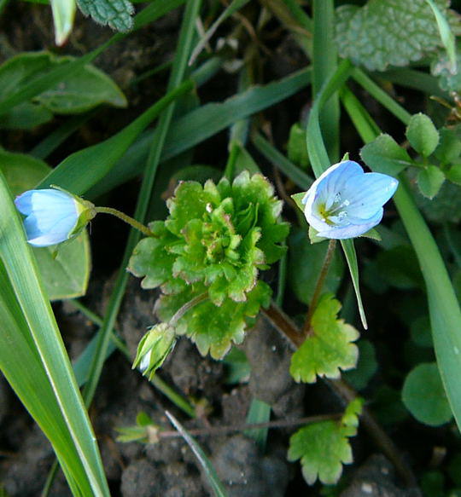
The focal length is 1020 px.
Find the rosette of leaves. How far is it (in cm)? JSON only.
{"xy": [212, 257], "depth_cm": 11.8}
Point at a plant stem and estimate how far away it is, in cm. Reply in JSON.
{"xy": [347, 397], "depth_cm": 13.2}
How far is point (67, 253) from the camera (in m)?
0.13
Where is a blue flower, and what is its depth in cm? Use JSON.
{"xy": [347, 200], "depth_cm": 11.5}
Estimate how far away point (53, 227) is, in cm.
11.0
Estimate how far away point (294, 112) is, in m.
0.15
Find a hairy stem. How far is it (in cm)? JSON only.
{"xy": [248, 427], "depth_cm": 13.1}
